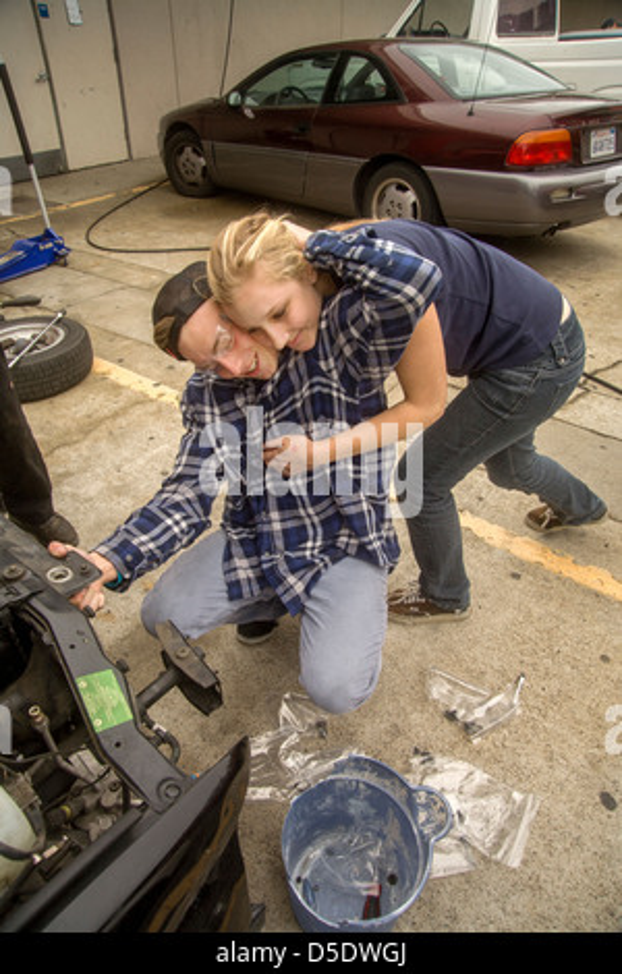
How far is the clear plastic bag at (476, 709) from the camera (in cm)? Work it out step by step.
Edges: (426, 687), (523, 687)
Physical size ≈ 27.7 cm
Size in the image = 523 - 426 = 97 px
Focal length ≈ 650 px
Distance from the camera = focal length * physical size / size in the image = 650 * 27.7 / 97 = 185.6 cm
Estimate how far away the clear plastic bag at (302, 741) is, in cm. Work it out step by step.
Edges: (328, 718), (247, 799)
Physical size ≈ 30.2 cm
Size in the image = sqrt((328 - 247)^2 + (799 - 718)^2) = 115 px
Distance from the camera = focal length * physical size / size in the image = 650 * 30.2 / 115 = 170.7 cm
